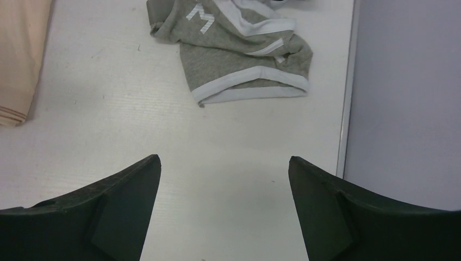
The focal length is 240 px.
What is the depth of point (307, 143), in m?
0.375
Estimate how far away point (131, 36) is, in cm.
34.3
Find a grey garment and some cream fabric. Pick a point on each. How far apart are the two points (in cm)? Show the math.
Grey garment: at (245, 56), depth ~ 35.3 cm
Cream fabric: at (24, 13), depth ~ 32.3 cm
Difference across the image ~ 31.1 cm
Depth difference = 35.3 - 32.3 = 3.0 cm
Straight-line distance = sqrt(difference across the image**2 + depth difference**2) = sqrt(31.1**2 + 3.0**2) = 31.2 cm
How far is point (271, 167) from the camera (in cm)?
36.6
